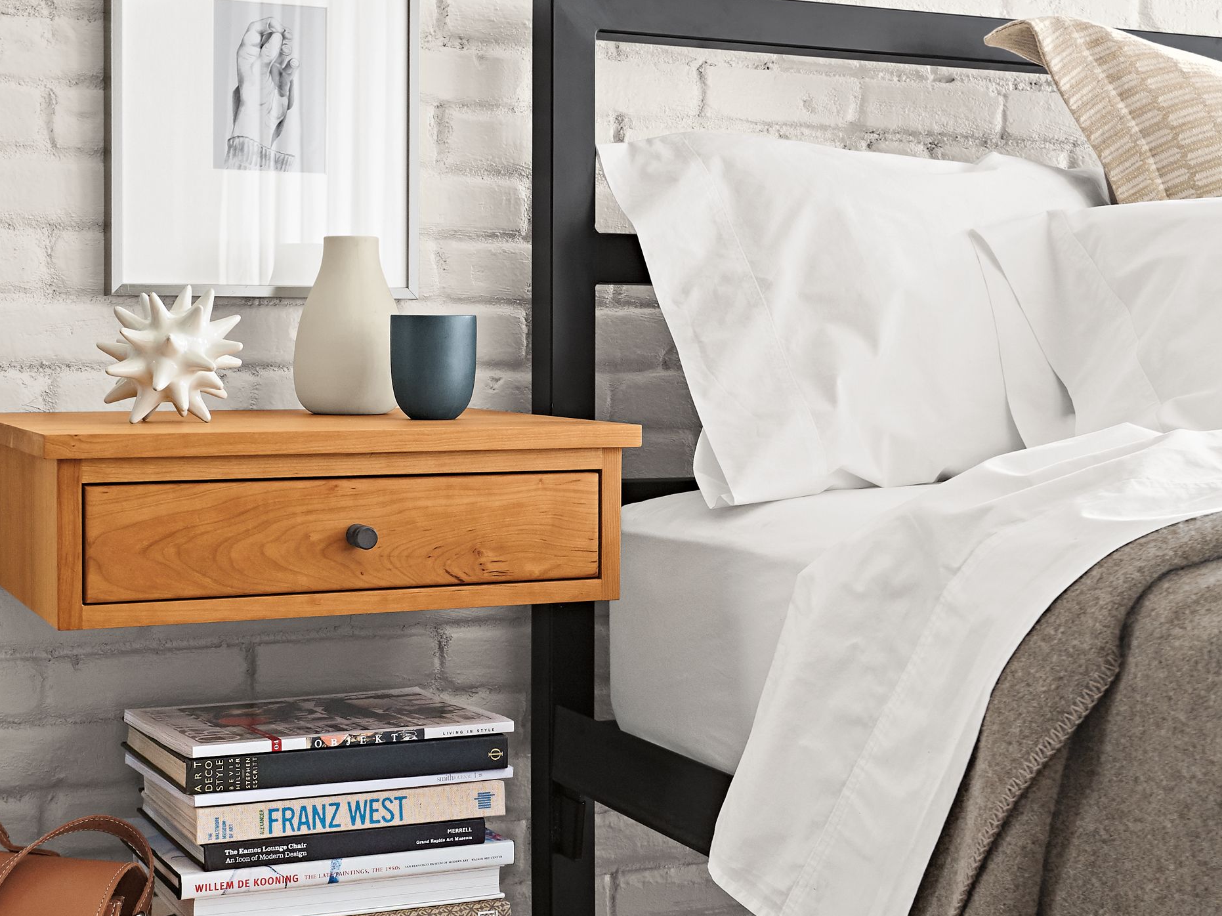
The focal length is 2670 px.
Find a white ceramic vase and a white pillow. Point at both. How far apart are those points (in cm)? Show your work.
White ceramic vase: pixel (345, 333), depth: about 267.0 cm
White pillow: pixel (833, 304), depth: about 270.1 cm
Offset in the image plane: about 49.4 cm
Depth offset = 270.1 - 267.0 = 3.1 cm
Total distance = sqrt(offset in the image plane^2 + depth offset^2) = sqrt(49.4^2 + 3.1^2) = 49.5 cm
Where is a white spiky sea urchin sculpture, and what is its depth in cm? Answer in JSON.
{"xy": [170, 355], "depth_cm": 247.0}
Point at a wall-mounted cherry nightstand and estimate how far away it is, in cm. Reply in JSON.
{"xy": [298, 510], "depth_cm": 244.2}
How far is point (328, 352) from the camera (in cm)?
267.5
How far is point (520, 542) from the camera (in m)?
2.54
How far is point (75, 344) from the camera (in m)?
2.76
